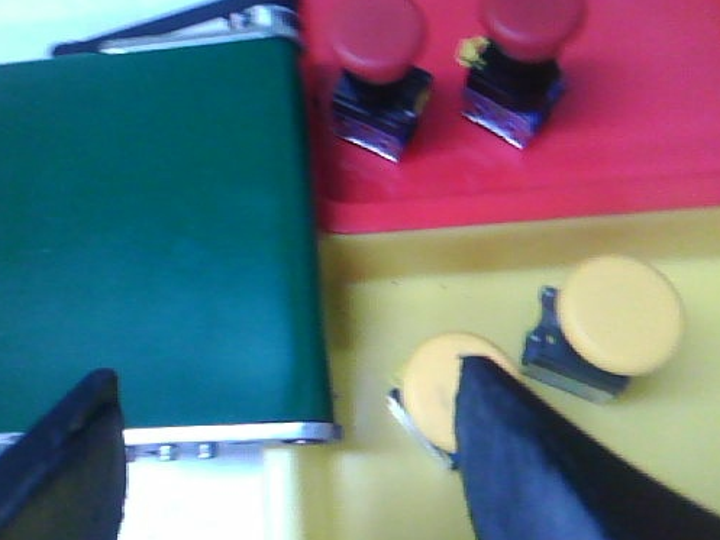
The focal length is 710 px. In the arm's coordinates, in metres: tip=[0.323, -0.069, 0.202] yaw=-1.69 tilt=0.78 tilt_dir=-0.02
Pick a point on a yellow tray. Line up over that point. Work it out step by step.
Yellow tray: at (375, 501)
Spot straight below the gripper: (347, 490)
Offset right in the image ≈ 0.012 m
Offset up in the image ≈ -0.004 m
Image right, in the arm's axes = (cos(yaw), sin(yaw)) = (cos(-1.69), sin(-1.69)) = (-0.119, -0.993)
Image up, in the arm's axes = (-sin(yaw), cos(yaw)) = (0.993, -0.119)
Move = offset right × image right + offset up × image up = 0.012 × (-0.119, -0.993) + (-0.004) × (0.993, -0.119) = (-0.005, -0.011) m
Target = tip + move = (0.323, -0.069) + (-0.005, -0.011) = (0.318, -0.080) m
Distance to move = √((-0.005)² + (-0.011)²) = 0.012 m
Lined up before the move (within 0.02 m)? 0.012 < 0.02, so yes
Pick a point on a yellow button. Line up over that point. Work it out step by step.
Yellow button: at (620, 309)
Spot straight below the gripper: (347, 490)
Offset right in the image ≈ 0.094 m
Offset up in the image ≈ 0.050 m
Image right, in the arm's axes = (cos(yaw), sin(yaw)) = (cos(-1.69), sin(-1.69)) = (-0.119, -0.993)
Image up, in the arm's axes = (-sin(yaw), cos(yaw)) = (0.993, -0.119)
Move = offset right × image right + offset up × image up = 0.094 × (-0.119, -0.993) + 0.050 × (0.993, -0.119) = (0.038, -0.099) m
Target = tip + move = (0.323, -0.069) + (0.038, -0.099) = (0.361, -0.168) m
Distance to move = √(0.038² + (-0.099)²) = 0.106 m
Lined up before the move (within 0.02 m)? 0.106 ≥ 0.02, so no
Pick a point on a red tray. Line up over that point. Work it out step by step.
Red tray: at (649, 131)
Spot straight below the gripper: (347, 490)
Offset right in the image ≈ 0.147 m
Offset up in the image ≈ 0.153 m
Image right, in the arm's axes = (cos(yaw), sin(yaw)) = (cos(-1.69), sin(-1.69)) = (-0.119, -0.993)
Image up, in the arm's axes = (-sin(yaw), cos(yaw)) = (0.993, -0.119)
Move = offset right × image right + offset up × image up = 0.147 × (-0.119, -0.993) + 0.153 × (0.993, -0.119) = (0.134, -0.164) m
Target = tip + move = (0.323, -0.069) + (0.134, -0.164) = (0.457, -0.233) m
Distance to move = √(0.134² + (-0.164)²) = 0.212 m
Lined up before the move (within 0.02 m)? 0.212 ≥ 0.02, so no
